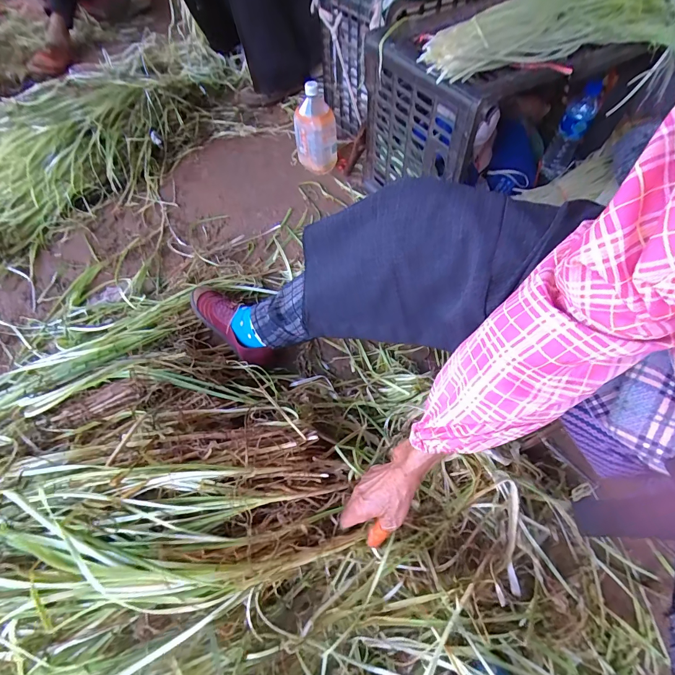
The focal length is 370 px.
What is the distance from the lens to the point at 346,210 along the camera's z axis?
459 millimetres

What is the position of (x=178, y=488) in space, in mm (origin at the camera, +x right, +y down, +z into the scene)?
(-179, 171, 417)

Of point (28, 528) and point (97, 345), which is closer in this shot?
point (28, 528)

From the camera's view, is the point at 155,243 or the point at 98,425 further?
the point at 155,243

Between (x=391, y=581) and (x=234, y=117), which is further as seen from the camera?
(x=234, y=117)

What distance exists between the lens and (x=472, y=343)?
334 mm

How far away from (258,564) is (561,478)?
0.445 m

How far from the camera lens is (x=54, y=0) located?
0.993 meters

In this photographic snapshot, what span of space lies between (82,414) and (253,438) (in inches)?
10.34

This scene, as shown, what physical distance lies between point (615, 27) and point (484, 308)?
0.615 metres

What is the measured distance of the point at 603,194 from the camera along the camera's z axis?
0.680 m

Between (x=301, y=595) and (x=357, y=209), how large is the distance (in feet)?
1.533

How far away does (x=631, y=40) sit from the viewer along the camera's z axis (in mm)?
637

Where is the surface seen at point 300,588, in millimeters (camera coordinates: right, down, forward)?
(-44, 299, 440)

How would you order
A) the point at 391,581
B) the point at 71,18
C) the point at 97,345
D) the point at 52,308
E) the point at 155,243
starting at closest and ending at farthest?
the point at 391,581
the point at 97,345
the point at 52,308
the point at 155,243
the point at 71,18

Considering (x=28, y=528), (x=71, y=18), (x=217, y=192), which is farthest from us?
(x=71, y=18)

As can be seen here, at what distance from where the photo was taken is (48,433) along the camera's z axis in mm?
508

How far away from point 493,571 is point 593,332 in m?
0.334

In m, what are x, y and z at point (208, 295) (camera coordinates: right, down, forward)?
(-0.236, -0.076, 0.677)

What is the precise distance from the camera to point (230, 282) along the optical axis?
731mm

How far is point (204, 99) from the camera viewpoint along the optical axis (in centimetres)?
100.0

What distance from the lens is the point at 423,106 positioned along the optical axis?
639 millimetres

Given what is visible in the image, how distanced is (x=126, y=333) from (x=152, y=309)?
6.8 cm
